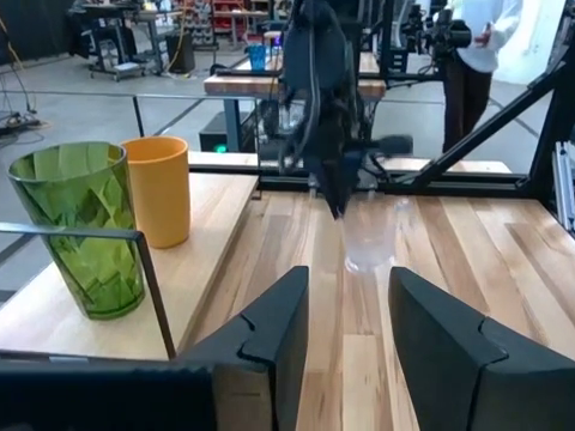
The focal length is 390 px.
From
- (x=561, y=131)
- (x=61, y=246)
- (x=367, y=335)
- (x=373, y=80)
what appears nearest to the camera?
(x=61, y=246)

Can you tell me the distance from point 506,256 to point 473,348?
1.837 feet

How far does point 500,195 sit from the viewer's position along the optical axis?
2.275 feet

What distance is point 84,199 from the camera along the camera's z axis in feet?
1.070

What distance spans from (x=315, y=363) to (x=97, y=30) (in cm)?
598.9

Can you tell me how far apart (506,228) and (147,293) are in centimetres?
54.2

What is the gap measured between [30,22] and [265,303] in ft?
19.683

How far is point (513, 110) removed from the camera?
618 mm

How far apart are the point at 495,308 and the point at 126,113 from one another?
4268mm

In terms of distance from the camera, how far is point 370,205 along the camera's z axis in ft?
2.253

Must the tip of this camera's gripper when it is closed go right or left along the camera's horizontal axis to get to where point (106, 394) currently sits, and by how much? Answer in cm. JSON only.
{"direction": "left", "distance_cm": 3.6}

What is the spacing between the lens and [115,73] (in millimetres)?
5270

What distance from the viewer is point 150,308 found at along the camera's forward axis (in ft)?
1.348

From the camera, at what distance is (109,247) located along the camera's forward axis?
0.362 m

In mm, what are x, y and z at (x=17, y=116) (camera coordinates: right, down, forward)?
(-2464, -905, 3752)

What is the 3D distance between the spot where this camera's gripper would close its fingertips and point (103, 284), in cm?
33.4

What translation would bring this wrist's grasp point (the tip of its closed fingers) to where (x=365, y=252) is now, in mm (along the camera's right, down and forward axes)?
(97, 34, 456)

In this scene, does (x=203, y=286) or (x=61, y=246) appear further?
(x=203, y=286)

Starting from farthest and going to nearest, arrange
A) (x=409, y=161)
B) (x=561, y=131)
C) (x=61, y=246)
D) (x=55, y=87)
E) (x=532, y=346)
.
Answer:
(x=55, y=87), (x=409, y=161), (x=561, y=131), (x=61, y=246), (x=532, y=346)

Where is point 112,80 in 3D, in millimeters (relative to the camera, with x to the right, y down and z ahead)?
(-2284, -1765, 5276)

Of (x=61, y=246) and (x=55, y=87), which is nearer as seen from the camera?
(x=61, y=246)

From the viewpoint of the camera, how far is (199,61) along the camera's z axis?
5.452 meters

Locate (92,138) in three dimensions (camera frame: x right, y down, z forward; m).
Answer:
(-1.655, -0.660, 3.457)

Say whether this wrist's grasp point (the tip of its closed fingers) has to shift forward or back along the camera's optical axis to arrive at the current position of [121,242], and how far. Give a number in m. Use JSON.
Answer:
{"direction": "forward", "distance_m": 0.261}

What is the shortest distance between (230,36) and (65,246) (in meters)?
5.604

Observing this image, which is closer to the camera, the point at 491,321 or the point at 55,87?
the point at 491,321

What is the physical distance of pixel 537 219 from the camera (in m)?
0.626
